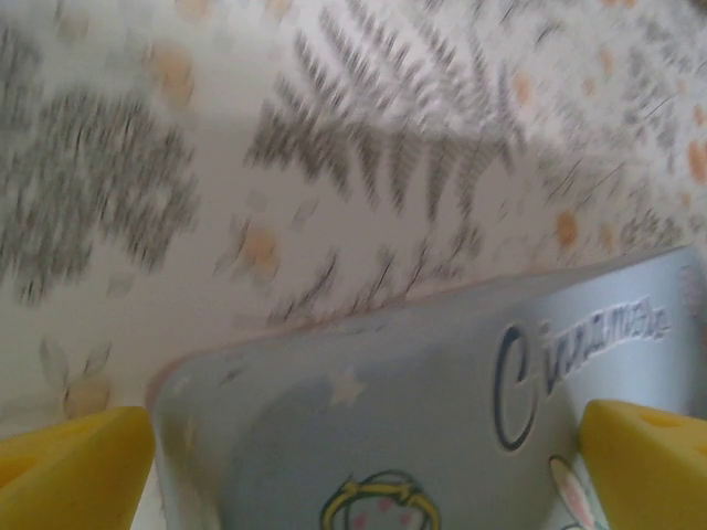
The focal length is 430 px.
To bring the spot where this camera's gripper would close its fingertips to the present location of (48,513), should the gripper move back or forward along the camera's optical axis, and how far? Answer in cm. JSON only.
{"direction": "back", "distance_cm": 2.8}

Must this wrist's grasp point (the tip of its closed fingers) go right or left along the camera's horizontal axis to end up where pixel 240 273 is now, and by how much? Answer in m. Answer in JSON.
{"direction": "left", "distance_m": 0.038}

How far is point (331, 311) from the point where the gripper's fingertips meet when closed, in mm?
60

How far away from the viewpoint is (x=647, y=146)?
321 mm

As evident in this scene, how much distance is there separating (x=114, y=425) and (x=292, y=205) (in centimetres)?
8.5

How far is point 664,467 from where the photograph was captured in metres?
0.070

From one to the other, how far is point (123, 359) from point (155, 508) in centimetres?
4.0

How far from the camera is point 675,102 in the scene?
0.367 m

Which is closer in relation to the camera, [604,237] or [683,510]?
[683,510]

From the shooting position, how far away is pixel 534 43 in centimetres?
24.9

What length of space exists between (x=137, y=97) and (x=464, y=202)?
0.443 feet

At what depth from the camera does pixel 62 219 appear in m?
0.108

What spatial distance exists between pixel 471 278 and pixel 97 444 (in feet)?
0.502

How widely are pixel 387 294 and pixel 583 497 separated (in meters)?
0.089

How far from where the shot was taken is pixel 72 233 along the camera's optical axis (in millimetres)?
109

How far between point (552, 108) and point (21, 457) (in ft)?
0.908

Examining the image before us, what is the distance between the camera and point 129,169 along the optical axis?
0.119 meters

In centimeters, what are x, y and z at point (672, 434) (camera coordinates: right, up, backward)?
(5.5, -2.9, -7.4)

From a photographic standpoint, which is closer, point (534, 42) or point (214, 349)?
point (214, 349)

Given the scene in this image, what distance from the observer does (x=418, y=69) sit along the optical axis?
0.190 metres

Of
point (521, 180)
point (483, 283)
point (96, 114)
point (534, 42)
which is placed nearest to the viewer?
point (96, 114)

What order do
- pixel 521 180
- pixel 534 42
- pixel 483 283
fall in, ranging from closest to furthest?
pixel 483 283
pixel 521 180
pixel 534 42

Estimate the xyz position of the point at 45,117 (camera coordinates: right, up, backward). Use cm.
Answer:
(-8.0, 3.8, -10.9)

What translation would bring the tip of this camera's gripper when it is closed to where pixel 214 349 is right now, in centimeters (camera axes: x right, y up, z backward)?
(-4.3, 1.0, -3.2)

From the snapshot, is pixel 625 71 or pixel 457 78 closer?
pixel 457 78

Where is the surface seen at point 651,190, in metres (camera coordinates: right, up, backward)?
(0.217, 0.056, -0.315)

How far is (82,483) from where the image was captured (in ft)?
0.239
